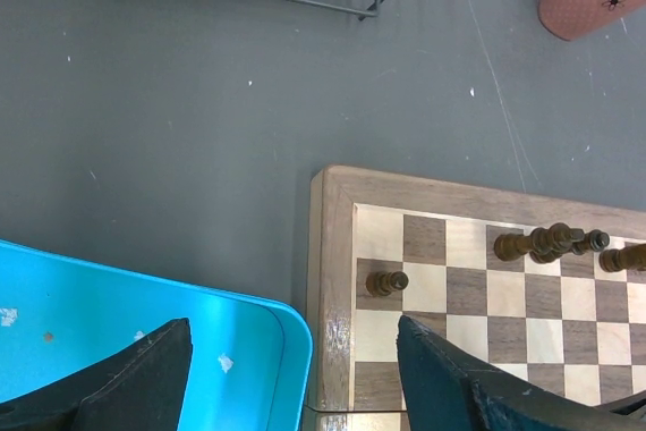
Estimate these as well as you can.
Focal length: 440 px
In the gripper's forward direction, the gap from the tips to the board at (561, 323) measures 86 mm.
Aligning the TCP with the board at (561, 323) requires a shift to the right.
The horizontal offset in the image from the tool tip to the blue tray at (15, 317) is 144 mm left.
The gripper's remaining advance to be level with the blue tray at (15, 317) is 47 mm.
